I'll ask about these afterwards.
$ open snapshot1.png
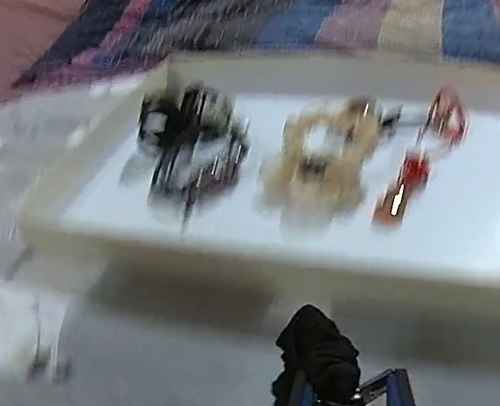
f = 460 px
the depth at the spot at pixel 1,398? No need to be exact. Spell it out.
Twenty-three centimetres.

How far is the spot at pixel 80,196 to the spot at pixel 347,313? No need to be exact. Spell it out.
Twenty-four centimetres.

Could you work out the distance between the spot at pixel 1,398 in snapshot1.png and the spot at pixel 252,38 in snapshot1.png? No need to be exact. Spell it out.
One hundred thirteen centimetres.

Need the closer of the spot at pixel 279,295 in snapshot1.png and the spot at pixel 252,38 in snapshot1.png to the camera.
The spot at pixel 279,295 in snapshot1.png.

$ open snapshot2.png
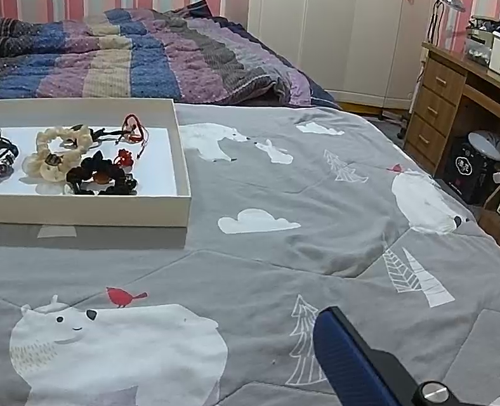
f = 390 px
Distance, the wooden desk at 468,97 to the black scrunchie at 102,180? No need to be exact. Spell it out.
Two hundred twenty-nine centimetres.

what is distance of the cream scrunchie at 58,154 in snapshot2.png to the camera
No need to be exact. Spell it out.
Forty-one centimetres.

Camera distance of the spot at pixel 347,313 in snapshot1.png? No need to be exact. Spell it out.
Twenty-three centimetres.

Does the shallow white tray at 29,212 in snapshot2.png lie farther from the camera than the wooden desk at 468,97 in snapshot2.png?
No.

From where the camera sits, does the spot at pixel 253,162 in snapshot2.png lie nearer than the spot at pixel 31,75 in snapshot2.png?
Yes.

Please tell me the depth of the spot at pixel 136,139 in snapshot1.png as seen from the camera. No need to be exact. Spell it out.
Forty-one centimetres.

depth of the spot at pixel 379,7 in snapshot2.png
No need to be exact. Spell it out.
Two hundred fifty-four centimetres.

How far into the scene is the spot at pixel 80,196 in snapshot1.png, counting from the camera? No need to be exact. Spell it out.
Thirty-six centimetres.

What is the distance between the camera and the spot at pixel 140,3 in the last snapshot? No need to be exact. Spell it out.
Two hundred sixty-three centimetres.

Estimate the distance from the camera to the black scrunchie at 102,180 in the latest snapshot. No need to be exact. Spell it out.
Thirty-nine centimetres.

